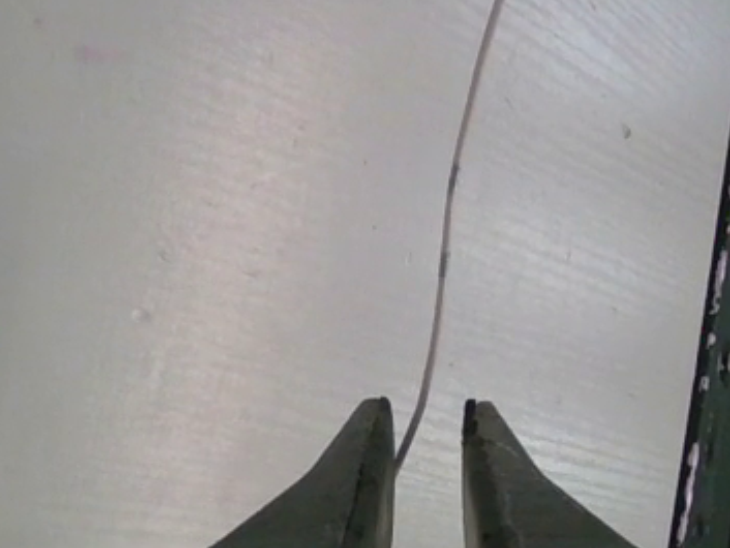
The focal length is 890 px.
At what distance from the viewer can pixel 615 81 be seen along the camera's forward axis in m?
0.31

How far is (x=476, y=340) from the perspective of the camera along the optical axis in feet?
0.88

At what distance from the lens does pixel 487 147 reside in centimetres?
27.0

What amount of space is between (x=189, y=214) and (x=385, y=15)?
0.08 m

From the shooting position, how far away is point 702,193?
349 mm

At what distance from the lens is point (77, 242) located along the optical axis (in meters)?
0.19

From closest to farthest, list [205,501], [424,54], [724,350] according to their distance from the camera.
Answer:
[205,501], [424,54], [724,350]

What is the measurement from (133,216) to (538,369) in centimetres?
14.4

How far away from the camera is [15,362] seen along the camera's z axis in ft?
0.60

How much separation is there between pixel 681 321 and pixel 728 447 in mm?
66

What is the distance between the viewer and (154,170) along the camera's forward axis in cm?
20.3

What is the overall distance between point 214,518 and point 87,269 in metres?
0.07

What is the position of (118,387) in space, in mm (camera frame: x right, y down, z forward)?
(-53, 25, 197)

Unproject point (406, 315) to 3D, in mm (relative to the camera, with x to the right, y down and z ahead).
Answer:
(12, 12, 250)

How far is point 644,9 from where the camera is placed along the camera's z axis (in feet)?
1.06

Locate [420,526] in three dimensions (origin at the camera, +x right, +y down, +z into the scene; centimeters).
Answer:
(1.6, 7.3, 25.2)

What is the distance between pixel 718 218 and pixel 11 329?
0.922 feet

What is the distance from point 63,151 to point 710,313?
0.26 meters

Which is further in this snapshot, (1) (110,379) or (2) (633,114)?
(2) (633,114)

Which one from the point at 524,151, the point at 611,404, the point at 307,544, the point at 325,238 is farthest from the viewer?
the point at 611,404

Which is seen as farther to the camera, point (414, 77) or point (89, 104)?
point (414, 77)

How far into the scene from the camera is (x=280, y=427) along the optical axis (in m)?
0.22

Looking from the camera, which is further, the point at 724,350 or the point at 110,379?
the point at 724,350
